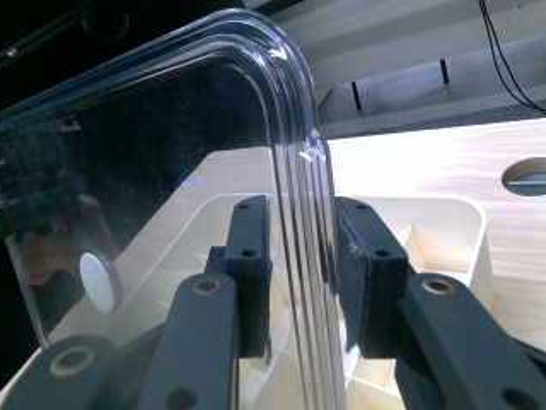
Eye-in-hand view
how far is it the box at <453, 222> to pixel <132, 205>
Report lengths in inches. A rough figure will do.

9 in

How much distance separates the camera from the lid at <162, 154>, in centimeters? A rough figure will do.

18 cm

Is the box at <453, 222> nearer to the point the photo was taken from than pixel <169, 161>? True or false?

false

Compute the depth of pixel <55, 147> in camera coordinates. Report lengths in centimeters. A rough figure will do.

23 cm

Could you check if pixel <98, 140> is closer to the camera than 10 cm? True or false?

false

